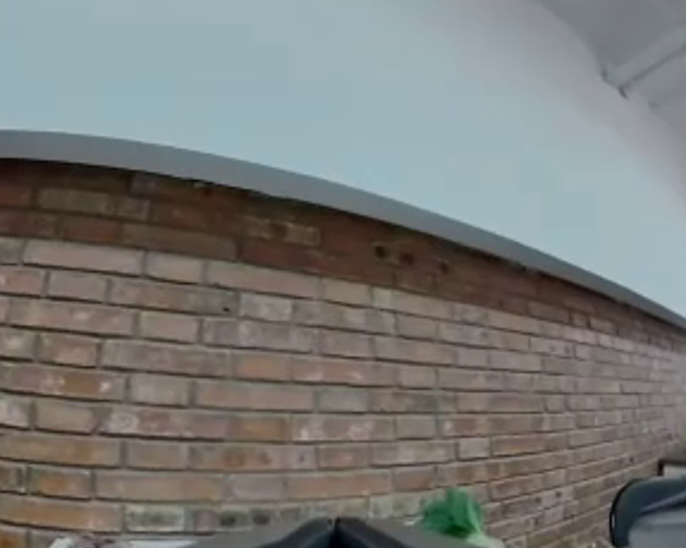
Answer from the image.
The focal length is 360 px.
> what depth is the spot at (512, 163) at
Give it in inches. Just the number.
38.0
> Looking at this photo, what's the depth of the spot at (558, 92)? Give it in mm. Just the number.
1314
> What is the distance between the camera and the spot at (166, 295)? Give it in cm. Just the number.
62.6
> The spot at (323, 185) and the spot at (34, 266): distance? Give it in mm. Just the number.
563
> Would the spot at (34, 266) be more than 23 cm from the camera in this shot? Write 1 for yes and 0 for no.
1
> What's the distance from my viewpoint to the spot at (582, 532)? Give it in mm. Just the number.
877
